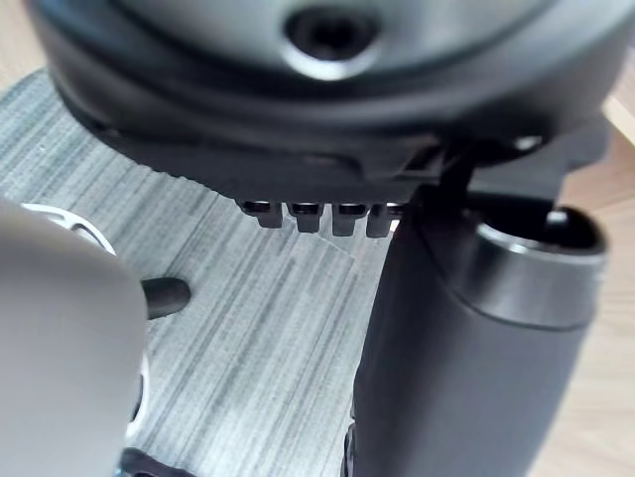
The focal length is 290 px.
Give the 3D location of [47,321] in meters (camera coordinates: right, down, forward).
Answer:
(-0.118, 0.029, 0.123)

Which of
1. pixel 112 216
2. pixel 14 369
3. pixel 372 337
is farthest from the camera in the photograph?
pixel 112 216

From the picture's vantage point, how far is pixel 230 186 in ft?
0.260

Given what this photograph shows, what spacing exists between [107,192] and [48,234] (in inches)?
20.28

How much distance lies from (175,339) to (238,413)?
18.8 cm

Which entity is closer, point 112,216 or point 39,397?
point 39,397

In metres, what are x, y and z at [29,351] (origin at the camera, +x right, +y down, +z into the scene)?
(-0.120, 0.039, 0.116)

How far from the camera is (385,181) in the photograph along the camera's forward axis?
64mm

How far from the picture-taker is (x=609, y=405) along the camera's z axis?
1.201 ft

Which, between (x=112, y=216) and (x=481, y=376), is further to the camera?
(x=112, y=216)

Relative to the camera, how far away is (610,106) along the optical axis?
32.7 centimetres

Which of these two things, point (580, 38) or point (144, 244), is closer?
point (580, 38)

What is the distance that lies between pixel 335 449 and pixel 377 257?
0.434 meters

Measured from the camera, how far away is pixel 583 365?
0.408 metres

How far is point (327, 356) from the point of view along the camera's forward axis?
65.5cm

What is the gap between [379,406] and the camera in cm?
6.1

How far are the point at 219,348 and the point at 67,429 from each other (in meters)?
0.468

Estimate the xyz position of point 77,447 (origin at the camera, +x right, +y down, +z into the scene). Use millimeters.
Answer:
(-118, 91, 136)

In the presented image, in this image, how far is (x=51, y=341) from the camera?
0.406 ft

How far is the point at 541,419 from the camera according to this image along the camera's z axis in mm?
50

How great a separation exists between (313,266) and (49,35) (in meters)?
0.636

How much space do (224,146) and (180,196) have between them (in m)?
0.614

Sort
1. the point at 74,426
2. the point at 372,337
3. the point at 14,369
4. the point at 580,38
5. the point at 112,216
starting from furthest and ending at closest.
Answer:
the point at 112,216
the point at 74,426
the point at 14,369
the point at 372,337
the point at 580,38
